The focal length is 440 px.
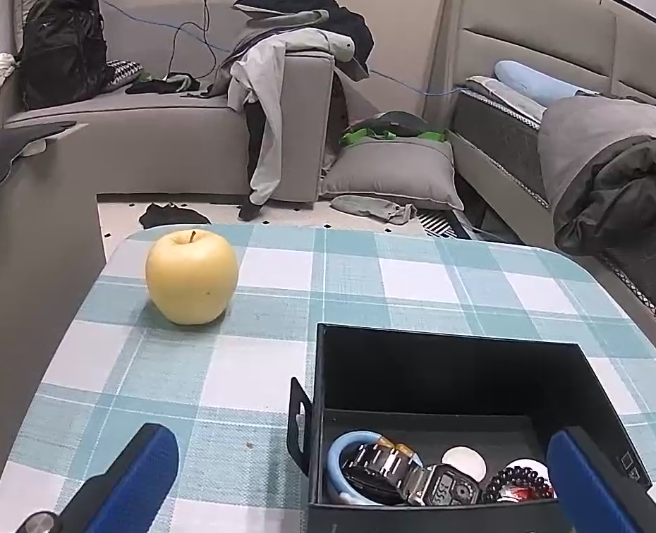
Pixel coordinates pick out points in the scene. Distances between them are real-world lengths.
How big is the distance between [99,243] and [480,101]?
1436 mm

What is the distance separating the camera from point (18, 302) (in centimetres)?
30.4

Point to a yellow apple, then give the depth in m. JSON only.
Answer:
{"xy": [192, 278], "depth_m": 0.306}

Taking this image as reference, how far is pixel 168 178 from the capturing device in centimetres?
132.5

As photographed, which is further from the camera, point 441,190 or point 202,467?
point 441,190

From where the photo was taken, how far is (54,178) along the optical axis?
1.155ft

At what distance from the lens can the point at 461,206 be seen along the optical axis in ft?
4.62

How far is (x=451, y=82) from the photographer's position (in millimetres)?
1697

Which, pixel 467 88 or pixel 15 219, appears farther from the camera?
pixel 467 88

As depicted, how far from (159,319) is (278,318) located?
0.10m

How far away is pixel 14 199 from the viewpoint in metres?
0.29

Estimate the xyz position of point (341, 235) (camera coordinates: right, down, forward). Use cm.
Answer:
(1.5, -3.6, 50.9)

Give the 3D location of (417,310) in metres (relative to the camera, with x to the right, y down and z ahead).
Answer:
(0.083, 0.040, 0.393)

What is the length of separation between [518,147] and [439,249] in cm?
90.4

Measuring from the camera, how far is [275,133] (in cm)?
121.2

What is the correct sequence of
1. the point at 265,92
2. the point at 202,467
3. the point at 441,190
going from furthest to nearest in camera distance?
the point at 441,190 → the point at 265,92 → the point at 202,467

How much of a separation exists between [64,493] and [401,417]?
0.23m

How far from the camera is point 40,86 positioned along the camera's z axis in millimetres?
1168

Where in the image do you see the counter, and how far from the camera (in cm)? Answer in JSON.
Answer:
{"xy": [432, 267], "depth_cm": 46.8}
